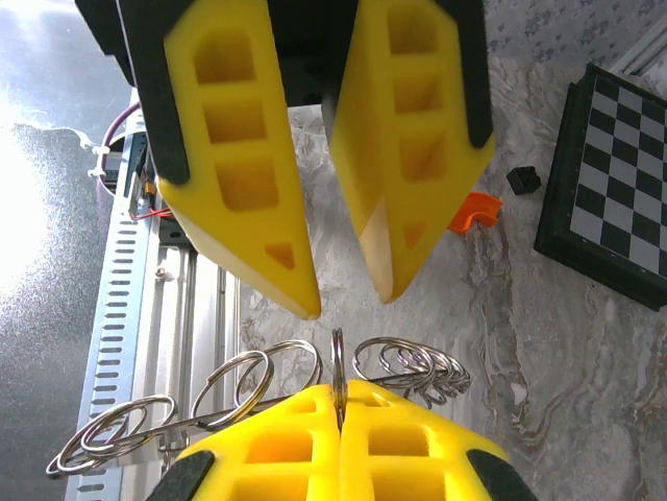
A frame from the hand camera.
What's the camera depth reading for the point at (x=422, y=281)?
approx. 46.2 centimeters
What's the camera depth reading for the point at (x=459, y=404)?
approx. 41.1 centimeters
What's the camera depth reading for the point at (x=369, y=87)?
approx. 8.3 centimeters
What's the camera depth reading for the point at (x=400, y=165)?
approx. 8.4 centimeters
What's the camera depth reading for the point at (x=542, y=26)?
approx. 69.2 centimeters
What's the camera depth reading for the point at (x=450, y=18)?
approx. 8.3 centimeters
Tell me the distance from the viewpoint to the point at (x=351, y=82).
approx. 9.5 centimeters
